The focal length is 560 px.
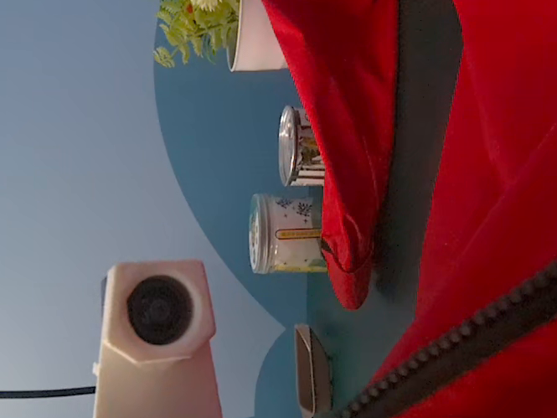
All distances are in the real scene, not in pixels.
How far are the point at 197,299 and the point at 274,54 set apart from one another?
41.1cm

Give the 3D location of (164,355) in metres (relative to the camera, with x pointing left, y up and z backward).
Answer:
(0.035, -0.044, -0.176)

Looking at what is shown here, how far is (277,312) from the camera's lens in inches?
31.82

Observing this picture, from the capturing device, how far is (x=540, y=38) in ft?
0.802

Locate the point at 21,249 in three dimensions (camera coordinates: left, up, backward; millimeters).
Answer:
(331, -51, -745)

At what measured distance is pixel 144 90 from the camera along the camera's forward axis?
2.509 feet

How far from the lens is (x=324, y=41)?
46.0cm

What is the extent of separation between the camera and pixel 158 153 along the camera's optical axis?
0.771 m

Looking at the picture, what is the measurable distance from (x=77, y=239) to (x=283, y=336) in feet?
1.014

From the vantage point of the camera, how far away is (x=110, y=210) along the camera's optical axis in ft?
2.506

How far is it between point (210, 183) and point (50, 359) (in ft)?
1.013

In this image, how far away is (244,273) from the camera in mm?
799

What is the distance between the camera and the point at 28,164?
743mm

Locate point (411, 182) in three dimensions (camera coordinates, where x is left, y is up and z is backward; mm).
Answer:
(-103, 18, -428)

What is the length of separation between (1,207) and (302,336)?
1.359ft

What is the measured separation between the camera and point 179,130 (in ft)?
2.539
